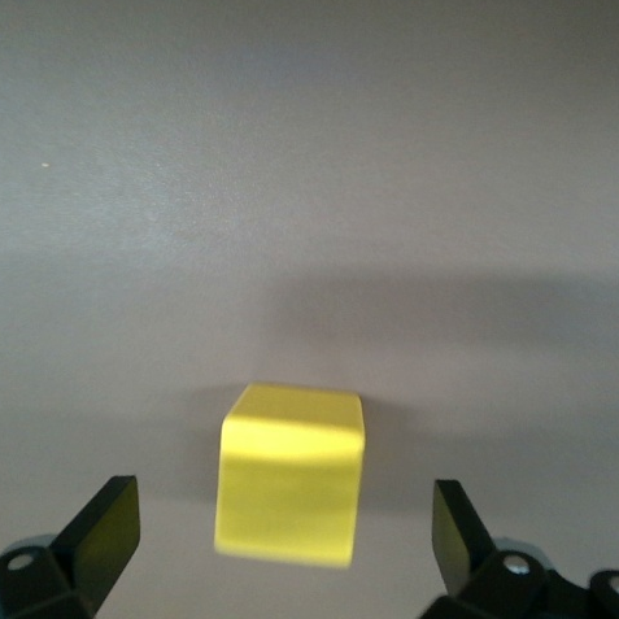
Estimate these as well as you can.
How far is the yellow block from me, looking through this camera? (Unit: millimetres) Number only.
169
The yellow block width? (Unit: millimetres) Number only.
48
